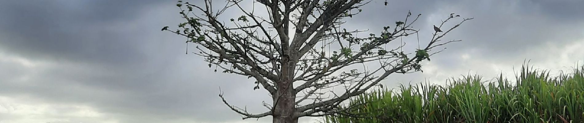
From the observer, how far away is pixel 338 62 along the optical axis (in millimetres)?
5824

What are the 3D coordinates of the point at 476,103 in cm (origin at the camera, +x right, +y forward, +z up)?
(220, 575, -50)

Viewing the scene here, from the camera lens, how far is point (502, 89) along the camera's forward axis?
20.2 ft

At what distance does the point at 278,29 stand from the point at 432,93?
7.74 ft

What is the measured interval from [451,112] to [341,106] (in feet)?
5.79

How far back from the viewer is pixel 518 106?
5.87 metres

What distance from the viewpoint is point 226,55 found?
552cm

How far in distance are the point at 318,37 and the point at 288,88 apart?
875 mm

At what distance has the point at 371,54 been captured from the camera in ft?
19.6

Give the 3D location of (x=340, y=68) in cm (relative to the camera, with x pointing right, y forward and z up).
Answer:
(58, 582, -8)

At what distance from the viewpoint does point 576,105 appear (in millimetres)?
5422

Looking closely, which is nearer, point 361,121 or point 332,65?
point 332,65

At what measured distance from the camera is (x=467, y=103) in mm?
5738

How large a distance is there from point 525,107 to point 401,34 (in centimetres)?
165

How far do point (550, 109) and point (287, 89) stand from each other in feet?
9.82

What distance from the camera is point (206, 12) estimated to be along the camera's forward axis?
529 centimetres

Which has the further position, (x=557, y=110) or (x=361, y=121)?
(x=361, y=121)

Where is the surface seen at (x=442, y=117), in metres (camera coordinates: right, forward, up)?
(1.89, 6.06, -0.70)

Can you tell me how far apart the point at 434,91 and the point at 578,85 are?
5.58ft

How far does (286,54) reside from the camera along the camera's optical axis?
18.5 feet
